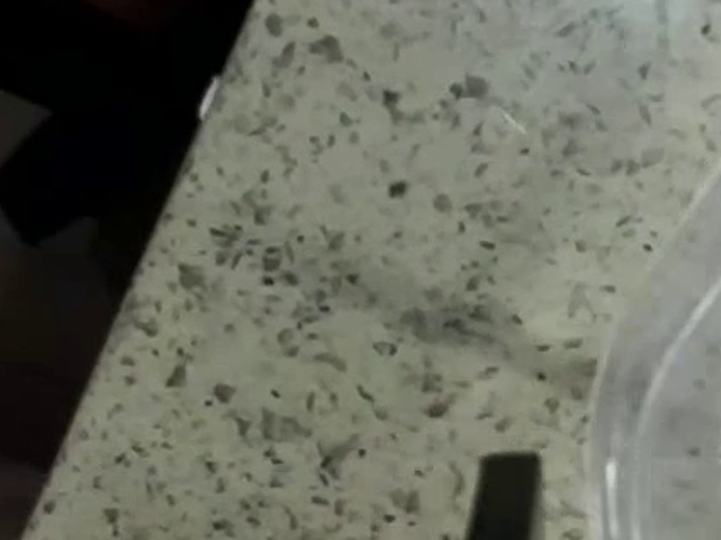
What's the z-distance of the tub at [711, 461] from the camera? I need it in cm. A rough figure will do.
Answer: 23
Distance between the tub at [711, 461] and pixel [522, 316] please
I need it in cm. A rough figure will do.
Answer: 5
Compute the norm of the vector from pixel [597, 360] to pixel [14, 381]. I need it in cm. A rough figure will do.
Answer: 108
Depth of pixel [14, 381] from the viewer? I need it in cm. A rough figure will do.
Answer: 126
